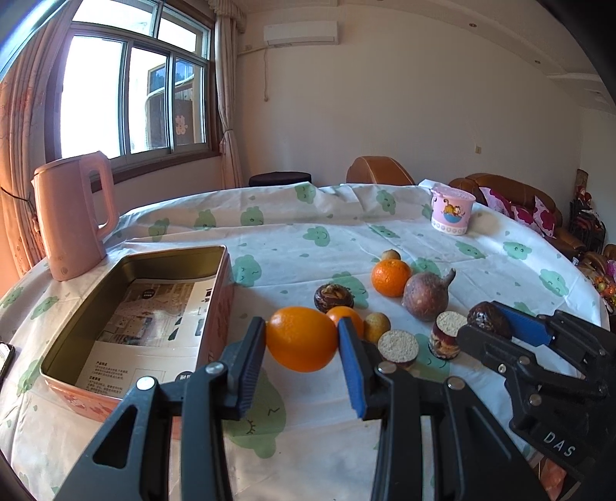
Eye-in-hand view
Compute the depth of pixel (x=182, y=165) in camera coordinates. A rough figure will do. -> 1.6 m.
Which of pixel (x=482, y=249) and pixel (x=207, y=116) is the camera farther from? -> Pixel (x=207, y=116).
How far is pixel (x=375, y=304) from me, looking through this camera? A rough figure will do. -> 0.2 m.
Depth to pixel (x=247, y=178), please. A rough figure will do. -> 2.5 m.
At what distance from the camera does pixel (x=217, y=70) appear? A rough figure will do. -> 1.6 m.
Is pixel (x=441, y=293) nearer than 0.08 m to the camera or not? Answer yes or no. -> No.
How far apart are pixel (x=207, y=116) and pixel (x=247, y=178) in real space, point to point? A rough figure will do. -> 0.8 m.
